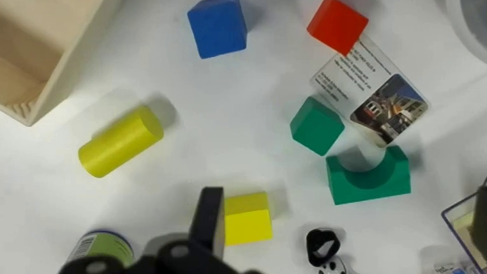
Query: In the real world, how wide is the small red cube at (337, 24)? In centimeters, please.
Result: 3.3 centimeters
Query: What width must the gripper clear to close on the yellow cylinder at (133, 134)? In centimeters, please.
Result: 2.8 centimeters
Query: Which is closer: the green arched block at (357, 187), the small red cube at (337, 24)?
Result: The small red cube
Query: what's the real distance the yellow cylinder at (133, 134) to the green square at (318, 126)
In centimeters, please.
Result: 13.5 centimeters
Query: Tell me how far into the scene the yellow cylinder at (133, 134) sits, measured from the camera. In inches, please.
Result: 13.5 inches
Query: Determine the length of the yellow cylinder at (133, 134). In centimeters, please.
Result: 6.6 centimeters
